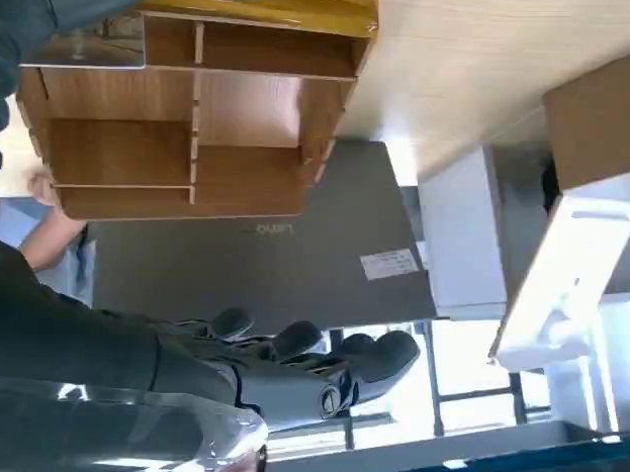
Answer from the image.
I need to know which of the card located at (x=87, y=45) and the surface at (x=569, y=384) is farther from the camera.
That would be the surface at (x=569, y=384).
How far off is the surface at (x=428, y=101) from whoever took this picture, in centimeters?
49.5 centimeters from the camera.
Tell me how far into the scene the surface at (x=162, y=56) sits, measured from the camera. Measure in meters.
Approximately 0.230 meters.
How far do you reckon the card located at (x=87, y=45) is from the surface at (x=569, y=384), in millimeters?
Approximately 6528 millimeters.
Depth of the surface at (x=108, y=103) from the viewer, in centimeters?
29.9 centimeters, roughly.
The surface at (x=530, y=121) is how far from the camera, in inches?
23.2 inches, roughly.
